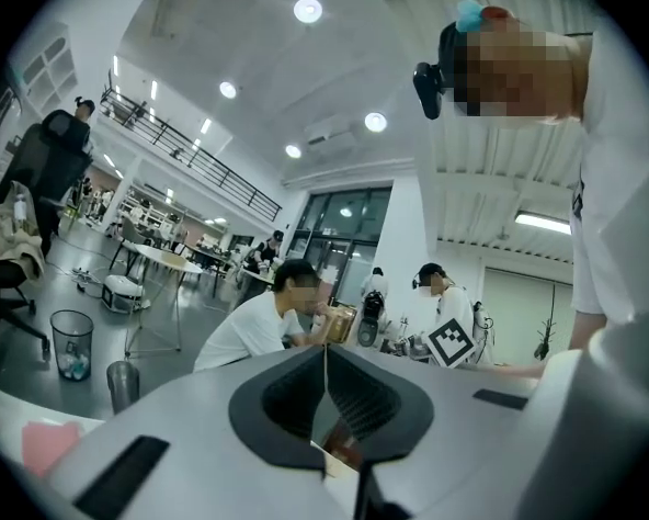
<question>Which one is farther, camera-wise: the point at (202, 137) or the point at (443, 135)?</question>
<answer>the point at (202, 137)</answer>
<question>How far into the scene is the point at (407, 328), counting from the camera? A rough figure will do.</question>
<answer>3.0 m</answer>
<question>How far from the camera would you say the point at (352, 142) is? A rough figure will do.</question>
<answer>4.2 m</answer>
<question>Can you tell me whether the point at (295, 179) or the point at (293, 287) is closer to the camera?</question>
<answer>the point at (293, 287)</answer>
